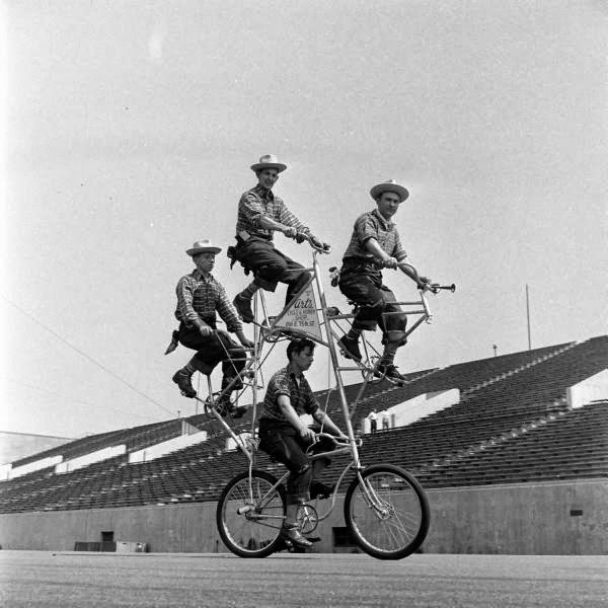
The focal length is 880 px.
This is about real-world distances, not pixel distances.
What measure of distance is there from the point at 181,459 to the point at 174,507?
7.39m

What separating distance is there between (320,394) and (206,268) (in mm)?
21104

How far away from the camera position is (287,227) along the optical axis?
7.36 m

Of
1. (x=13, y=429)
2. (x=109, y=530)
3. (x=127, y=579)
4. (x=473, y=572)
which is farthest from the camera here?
(x=13, y=429)

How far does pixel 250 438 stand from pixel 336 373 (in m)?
0.90

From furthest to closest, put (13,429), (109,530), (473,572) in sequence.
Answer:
(13,429), (109,530), (473,572)

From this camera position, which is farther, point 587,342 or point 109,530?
point 587,342

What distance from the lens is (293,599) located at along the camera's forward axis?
2.65 meters

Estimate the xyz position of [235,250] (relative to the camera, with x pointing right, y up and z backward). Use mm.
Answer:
(-592, 460, -7637)

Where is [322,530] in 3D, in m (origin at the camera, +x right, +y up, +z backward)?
(0.26, -3.19, -12.45)

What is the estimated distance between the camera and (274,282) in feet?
25.0

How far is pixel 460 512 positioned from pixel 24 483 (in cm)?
2203

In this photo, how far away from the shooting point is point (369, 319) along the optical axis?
23.7 ft

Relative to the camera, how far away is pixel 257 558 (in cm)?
634

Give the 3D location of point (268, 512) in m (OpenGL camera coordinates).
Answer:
(-0.27, -1.58, -6.69)

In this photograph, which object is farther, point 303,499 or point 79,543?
point 79,543

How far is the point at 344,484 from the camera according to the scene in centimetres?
1409

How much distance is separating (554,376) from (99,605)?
19.1 metres

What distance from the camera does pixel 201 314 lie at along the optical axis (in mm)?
8227

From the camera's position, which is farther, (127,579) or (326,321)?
(326,321)

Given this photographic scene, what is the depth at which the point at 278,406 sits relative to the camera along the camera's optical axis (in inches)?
252

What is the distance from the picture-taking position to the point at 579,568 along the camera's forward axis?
190 inches

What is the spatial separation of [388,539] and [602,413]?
29.3 ft
